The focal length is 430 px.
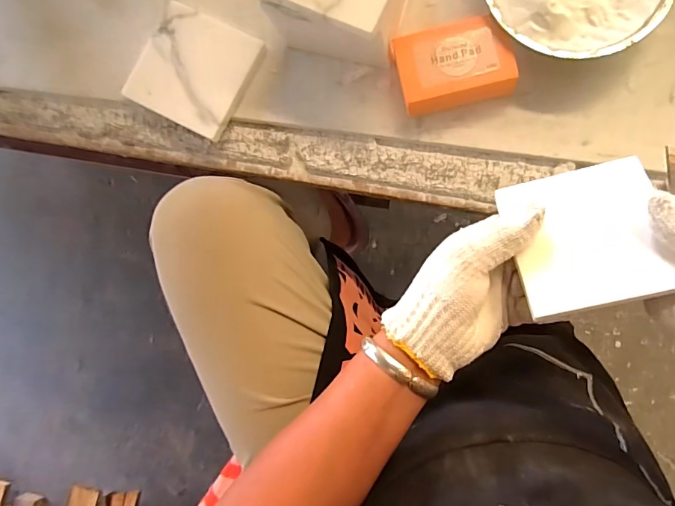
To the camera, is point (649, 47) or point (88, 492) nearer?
point (649, 47)

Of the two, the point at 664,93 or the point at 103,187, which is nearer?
the point at 664,93

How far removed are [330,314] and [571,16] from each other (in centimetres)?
32.1

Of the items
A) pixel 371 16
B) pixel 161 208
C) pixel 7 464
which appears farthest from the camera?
pixel 7 464

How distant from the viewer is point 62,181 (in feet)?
4.71

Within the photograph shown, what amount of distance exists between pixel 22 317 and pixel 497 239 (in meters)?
1.65

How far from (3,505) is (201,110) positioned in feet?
4.65

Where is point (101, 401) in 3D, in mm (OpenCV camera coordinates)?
(-685, 447, 1364)

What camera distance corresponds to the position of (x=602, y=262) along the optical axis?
10.26 inches

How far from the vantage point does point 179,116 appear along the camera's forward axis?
1.383ft

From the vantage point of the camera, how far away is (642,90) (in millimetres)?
343

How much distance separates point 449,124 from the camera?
0.38 m

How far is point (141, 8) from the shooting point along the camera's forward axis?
44.9 cm

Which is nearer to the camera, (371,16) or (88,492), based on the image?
(371,16)

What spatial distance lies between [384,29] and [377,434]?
33.5 centimetres

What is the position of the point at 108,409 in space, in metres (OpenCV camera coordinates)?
(-0.663, 0.471, 1.359)

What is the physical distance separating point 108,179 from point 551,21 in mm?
1412

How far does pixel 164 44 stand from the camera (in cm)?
43.0

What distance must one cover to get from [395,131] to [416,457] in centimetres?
27.1

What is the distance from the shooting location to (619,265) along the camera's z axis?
0.26 m

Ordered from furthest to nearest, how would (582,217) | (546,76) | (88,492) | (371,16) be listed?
(88,492)
(546,76)
(371,16)
(582,217)

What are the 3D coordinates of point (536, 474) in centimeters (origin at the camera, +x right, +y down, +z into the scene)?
(13.6, 15.2, 27.1)

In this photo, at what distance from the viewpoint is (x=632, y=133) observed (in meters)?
0.34
